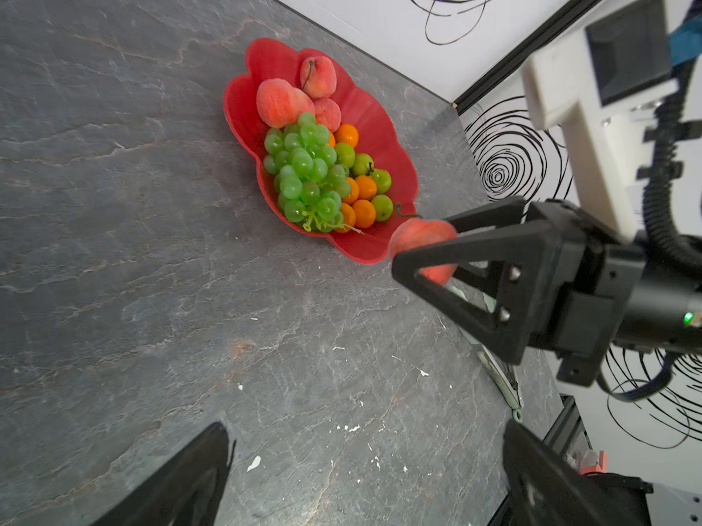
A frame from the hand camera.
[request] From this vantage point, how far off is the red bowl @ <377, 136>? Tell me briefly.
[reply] The camera sees the red bowl @ <377, 136> at a depth of 16.4 in.
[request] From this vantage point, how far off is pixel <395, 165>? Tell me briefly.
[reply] The camera sees pixel <395, 165> at a depth of 16.3 in.
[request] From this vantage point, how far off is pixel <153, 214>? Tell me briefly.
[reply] The camera sees pixel <153, 214> at a depth of 9.6 in.
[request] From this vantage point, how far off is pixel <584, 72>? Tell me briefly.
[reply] The camera sees pixel <584, 72> at a depth of 4.7 in.
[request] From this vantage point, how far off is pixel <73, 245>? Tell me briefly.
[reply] The camera sees pixel <73, 245> at a depth of 8.2 in.
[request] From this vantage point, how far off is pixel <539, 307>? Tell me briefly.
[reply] The camera sees pixel <539, 307> at a depth of 5.1 in.
